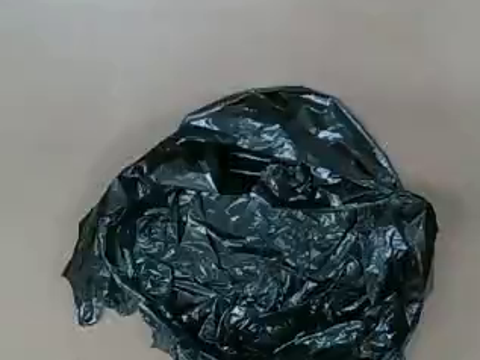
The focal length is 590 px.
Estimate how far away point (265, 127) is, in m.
0.534
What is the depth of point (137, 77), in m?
0.610
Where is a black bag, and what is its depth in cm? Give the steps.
Pixel: (265, 238)
Edges: (130, 166), (412, 329)
Size in pixels = √((412 - 130)² + (329 - 166)²) = 326 px
True size ≈ 33.7 cm
Distance from the camera = focal length × true size / size in pixels = 590 × 33.7 / 326 = 61.0 cm
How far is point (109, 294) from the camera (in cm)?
65.4
